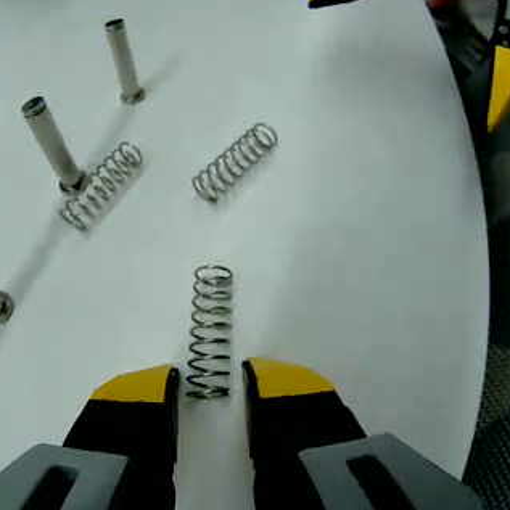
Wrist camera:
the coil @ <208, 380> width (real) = 1.6 cm
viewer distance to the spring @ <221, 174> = 17.2 cm
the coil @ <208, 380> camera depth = 12.1 cm
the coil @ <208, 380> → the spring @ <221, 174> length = 9.8 cm
